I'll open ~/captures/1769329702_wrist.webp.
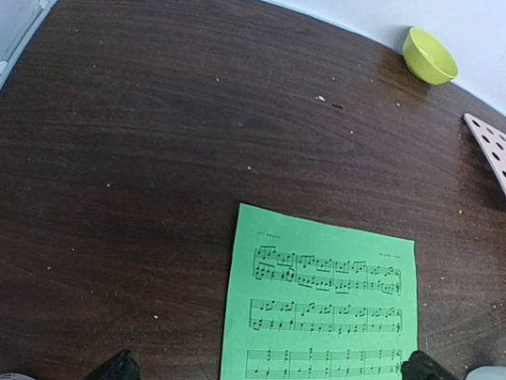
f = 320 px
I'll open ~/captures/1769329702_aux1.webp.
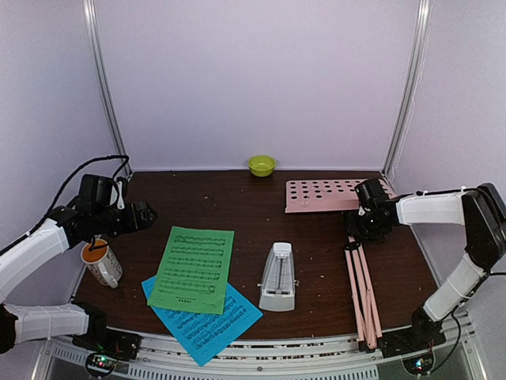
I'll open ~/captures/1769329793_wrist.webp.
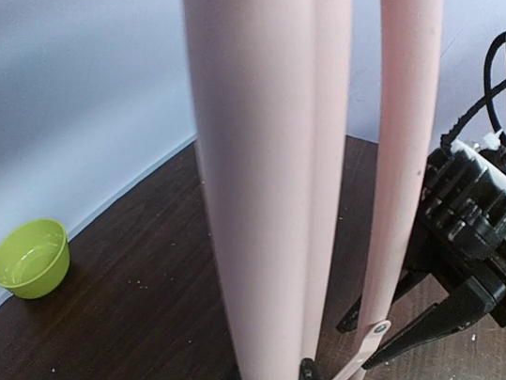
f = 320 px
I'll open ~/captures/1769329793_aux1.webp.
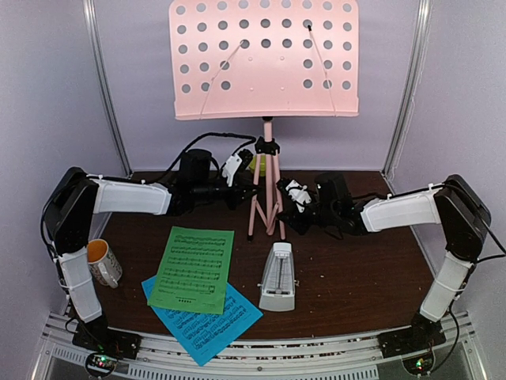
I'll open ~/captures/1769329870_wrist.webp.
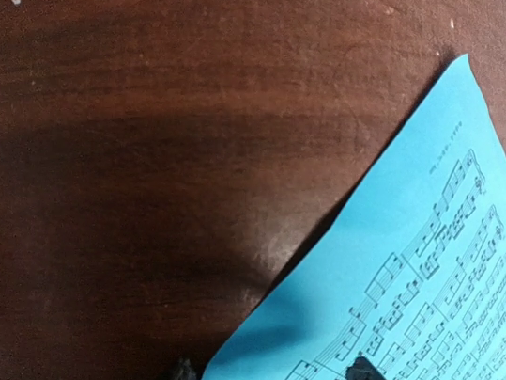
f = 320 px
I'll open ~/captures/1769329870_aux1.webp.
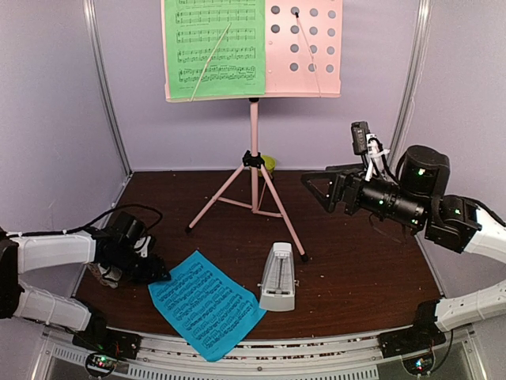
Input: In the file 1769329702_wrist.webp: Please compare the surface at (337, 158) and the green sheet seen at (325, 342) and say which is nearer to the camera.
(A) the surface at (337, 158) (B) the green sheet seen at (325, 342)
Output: B
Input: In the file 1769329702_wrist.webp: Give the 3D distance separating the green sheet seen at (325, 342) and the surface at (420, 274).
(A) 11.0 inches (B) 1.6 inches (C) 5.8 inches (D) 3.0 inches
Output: C
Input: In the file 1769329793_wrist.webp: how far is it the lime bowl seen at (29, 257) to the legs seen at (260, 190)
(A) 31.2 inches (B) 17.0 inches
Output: B
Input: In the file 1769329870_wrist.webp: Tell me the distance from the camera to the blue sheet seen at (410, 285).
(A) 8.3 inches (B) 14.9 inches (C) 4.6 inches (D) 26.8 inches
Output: C
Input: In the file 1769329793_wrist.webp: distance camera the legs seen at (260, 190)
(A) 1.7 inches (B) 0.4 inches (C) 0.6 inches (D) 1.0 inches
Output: A
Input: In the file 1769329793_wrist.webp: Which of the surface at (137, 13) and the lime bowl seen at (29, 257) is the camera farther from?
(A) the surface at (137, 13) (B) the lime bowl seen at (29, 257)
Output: A
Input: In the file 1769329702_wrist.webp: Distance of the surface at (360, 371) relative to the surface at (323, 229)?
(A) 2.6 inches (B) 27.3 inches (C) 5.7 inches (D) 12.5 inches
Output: C
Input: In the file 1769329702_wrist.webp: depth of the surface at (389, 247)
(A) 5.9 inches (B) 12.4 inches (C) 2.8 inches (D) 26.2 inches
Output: B
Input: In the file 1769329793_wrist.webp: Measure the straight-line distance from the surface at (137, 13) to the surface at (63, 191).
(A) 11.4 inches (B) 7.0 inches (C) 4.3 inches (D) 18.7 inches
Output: A
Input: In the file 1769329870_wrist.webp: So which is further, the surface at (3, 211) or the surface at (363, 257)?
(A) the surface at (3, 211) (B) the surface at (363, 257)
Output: B
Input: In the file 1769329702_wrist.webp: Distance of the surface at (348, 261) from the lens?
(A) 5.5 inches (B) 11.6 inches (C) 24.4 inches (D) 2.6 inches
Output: B
